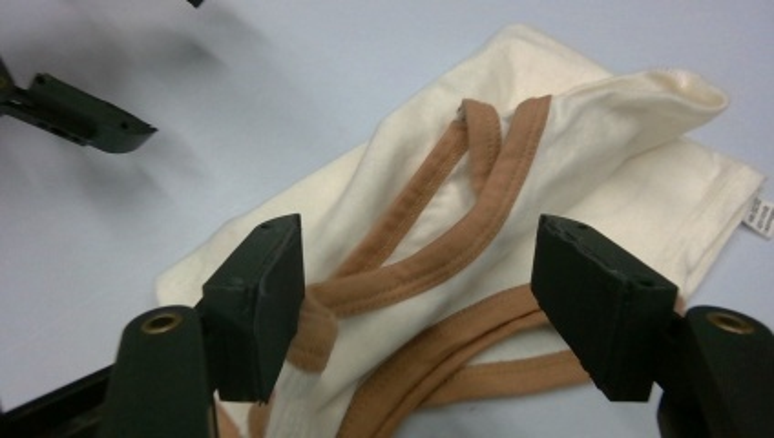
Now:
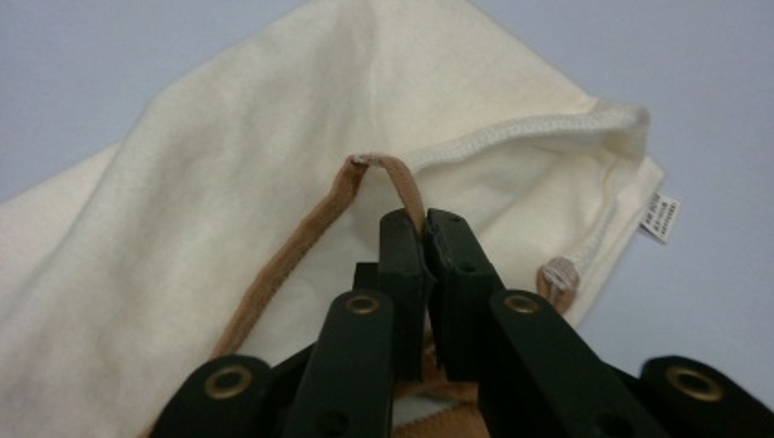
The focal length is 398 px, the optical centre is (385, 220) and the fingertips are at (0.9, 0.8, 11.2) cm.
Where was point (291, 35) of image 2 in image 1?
[460, 81]
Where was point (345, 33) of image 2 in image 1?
[495, 79]
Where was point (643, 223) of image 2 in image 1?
[745, 222]
